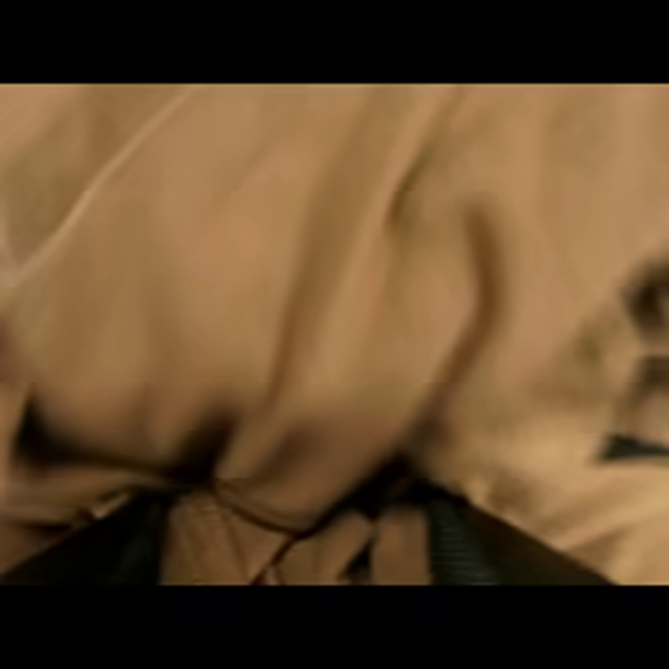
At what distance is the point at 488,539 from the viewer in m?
0.156

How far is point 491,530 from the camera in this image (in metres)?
0.159

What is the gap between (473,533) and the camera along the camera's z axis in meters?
0.161

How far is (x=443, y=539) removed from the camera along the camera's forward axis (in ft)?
0.568
